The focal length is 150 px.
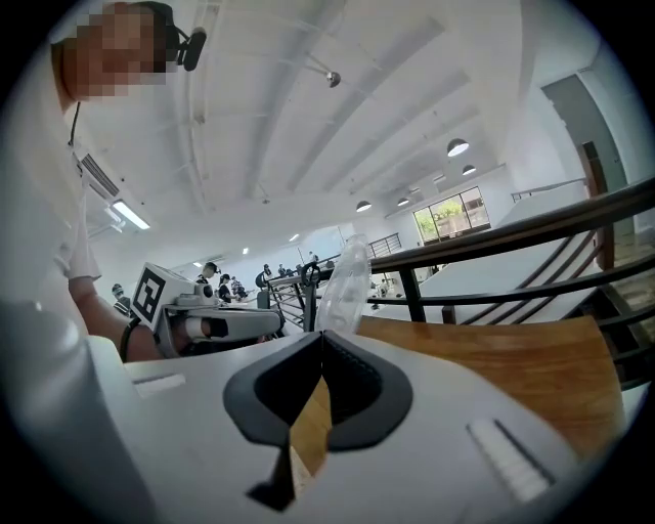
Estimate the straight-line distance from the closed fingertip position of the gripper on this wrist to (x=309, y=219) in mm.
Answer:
5825

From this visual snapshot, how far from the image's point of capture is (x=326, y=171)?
4852mm

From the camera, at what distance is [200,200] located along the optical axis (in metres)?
3.325

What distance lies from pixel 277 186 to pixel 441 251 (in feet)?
17.811

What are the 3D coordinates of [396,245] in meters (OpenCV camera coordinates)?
(3.523, -0.605, 6.980)

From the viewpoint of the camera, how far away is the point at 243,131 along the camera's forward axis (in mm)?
2315

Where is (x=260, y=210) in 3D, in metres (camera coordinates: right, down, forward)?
(-2.085, -1.588, 4.865)

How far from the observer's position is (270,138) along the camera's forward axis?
102.57 inches

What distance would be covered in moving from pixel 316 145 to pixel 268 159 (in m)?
1.326

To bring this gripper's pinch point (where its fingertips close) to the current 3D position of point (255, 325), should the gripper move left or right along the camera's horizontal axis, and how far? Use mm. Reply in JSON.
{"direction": "left", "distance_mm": 63}

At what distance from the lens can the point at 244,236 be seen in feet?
15.321

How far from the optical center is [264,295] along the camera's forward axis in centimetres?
170.2

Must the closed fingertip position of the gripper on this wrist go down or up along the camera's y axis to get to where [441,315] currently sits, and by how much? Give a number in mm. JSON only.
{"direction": "down", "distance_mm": 752}

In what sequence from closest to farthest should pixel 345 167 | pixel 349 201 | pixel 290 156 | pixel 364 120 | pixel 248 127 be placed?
pixel 248 127, pixel 364 120, pixel 290 156, pixel 345 167, pixel 349 201

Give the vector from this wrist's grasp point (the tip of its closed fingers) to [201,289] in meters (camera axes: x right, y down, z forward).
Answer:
(-0.161, -0.010, 0.073)

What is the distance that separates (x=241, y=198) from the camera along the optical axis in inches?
178.26

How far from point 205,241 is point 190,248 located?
49.4cm

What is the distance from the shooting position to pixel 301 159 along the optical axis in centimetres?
397.8

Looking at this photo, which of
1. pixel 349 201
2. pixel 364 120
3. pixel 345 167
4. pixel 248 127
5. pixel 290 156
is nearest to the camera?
pixel 248 127

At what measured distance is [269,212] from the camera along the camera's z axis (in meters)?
5.016

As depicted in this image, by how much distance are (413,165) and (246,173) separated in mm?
5943

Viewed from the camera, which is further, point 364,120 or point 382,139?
point 382,139

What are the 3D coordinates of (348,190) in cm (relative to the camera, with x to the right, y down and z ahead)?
(108.3, -283.1, 620.6)

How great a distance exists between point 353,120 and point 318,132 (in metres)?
0.883

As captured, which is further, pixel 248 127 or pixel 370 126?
pixel 370 126

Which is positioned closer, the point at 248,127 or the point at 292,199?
the point at 248,127

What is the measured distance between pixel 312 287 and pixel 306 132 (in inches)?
145.96
